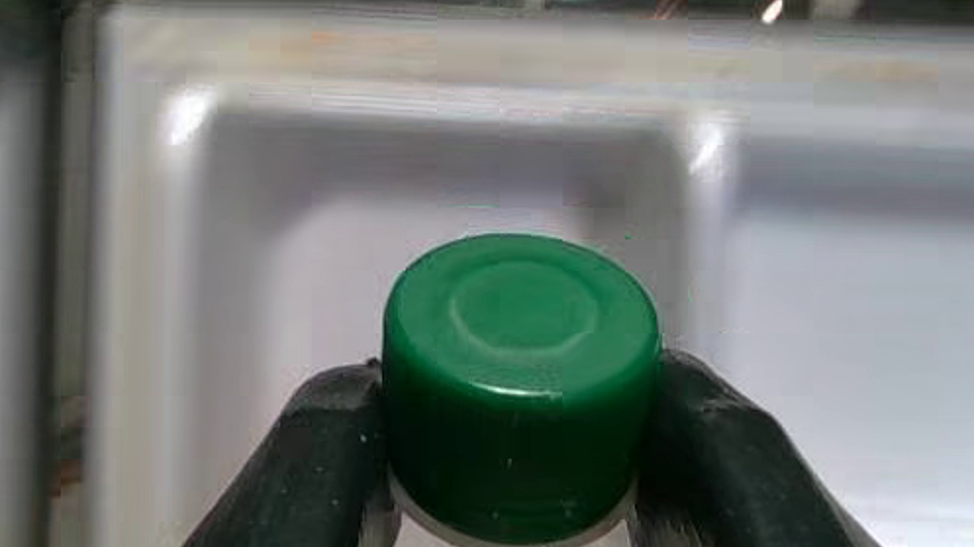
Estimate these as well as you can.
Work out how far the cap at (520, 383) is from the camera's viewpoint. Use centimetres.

Approx. 7.7 cm

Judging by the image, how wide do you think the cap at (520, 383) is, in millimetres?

Approx. 28 mm

